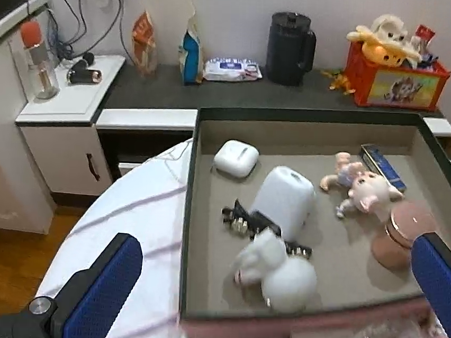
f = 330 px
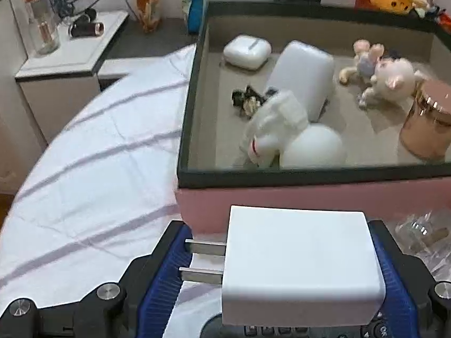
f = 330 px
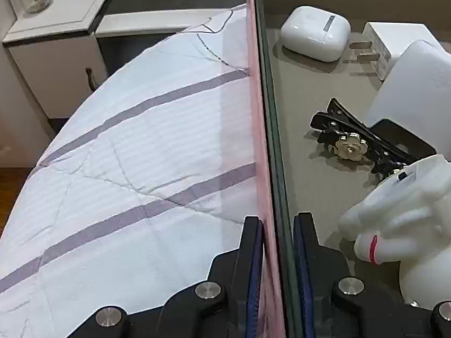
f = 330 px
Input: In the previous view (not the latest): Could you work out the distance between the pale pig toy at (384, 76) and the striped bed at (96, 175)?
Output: It comes to 24.9 centimetres.
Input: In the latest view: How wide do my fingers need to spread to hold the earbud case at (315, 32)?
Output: 4.3 centimetres wide.
